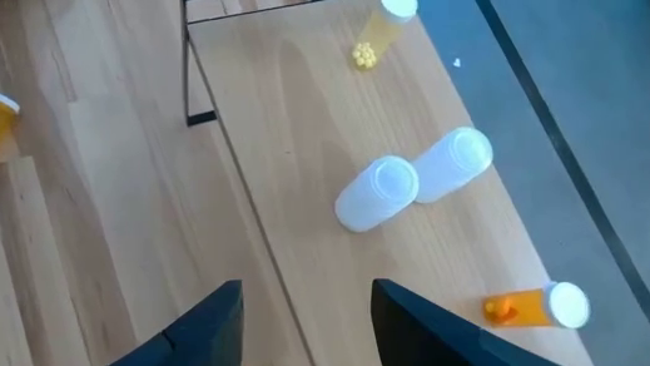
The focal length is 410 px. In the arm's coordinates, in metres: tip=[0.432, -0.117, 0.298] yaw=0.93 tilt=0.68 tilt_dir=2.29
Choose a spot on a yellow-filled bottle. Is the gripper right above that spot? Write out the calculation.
Yellow-filled bottle: pixel (1, 108)
Spot straight below the gripper: (234, 338)
Gap right in the picture ≈ -0.233 m
Gap up in the picture ≈ 0.208 m
Picture right, in the arm's axes = (cos(yaw), sin(yaw)) = (cos(0.93), sin(0.93)) = (0.598, 0.802)
Picture up, in the arm's axes = (-sin(yaw), cos(yaw)) = (-0.802, 0.598)
Move = gap right × picture right + gap up × picture up = -0.233 × (0.598, 0.802) + 0.208 × (-0.802, 0.598) = (-0.306, -0.062) m
Target = tip + move = (0.432, -0.117) + (-0.306, -0.062) = (0.126, -0.179) m
Length of the move = √((-0.306)² + (-0.062)²) = 0.312 m
Lined up (within 0.02 m)? 0.312 ≥ 0.02, so no
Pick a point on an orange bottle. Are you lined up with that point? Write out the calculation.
Orange bottle: pixel (550, 306)
Spot straight below the gripper: (234, 338)
Gap right in the picture ≈ 0.166 m
Gap up in the picture ≈ 0.012 m
Picture right, in the arm's axes = (cos(yaw), sin(yaw)) = (cos(0.93), sin(0.93)) = (0.598, 0.802)
Picture up, in the arm's axes = (-sin(yaw), cos(yaw)) = (-0.802, 0.598)
Move = gap right × picture right + gap up × picture up = 0.166 × (0.598, 0.802) + 0.012 × (-0.802, 0.598) = (0.090, 0.140) m
Target = tip + move = (0.432, -0.117) + (0.090, 0.140) = (0.522, 0.023) m
Length of the move = √(0.090² + 0.140²) = 0.166 m
Lined up (within 0.02 m)? 0.166 ≥ 0.02, so no
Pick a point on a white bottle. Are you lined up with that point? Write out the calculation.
White bottle: pixel (383, 188)
Spot straight below the gripper: (234, 338)
Gap right in the picture ≈ 0.067 m
Gap up in the picture ≈ 0.075 m
Picture right, in the arm's axes = (cos(yaw), sin(yaw)) = (cos(0.93), sin(0.93)) = (0.598, 0.802)
Picture up, in the arm's axes = (-sin(yaw), cos(yaw)) = (-0.802, 0.598)
Move = gap right × picture right + gap up × picture up = 0.067 × (0.598, 0.802) + 0.075 × (-0.802, 0.598) = (-0.020, 0.099) m
Target = tip + move = (0.432, -0.117) + (-0.020, 0.099) = (0.412, -0.018) m
Length of the move = √((-0.020)² + 0.099²) = 0.101 m
Lined up (within 0.02 m)? 0.101 ≥ 0.02, so no
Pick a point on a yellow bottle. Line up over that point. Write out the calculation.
Yellow bottle: pixel (377, 43)
Spot straight below the gripper: (234, 338)
Gap right in the picture ≈ 0.085 m
Gap up in the picture ≈ 0.204 m
Picture right, in the arm's axes = (cos(yaw), sin(yaw)) = (cos(0.93), sin(0.93)) = (0.598, 0.802)
Picture up, in the arm's axes = (-sin(yaw), cos(yaw)) = (-0.802, 0.598)
Move = gap right × picture right + gap up × picture up = 0.085 × (0.598, 0.802) + 0.204 × (-0.802, 0.598) = (-0.113, 0.190) m
Target = tip + move = (0.432, -0.117) + (-0.113, 0.190) = (0.319, 0.073) m
Length of the move = √((-0.113)² + 0.190²) = 0.221 m
Lined up already (within 0.02 m)? 0.221 ≥ 0.02, so no
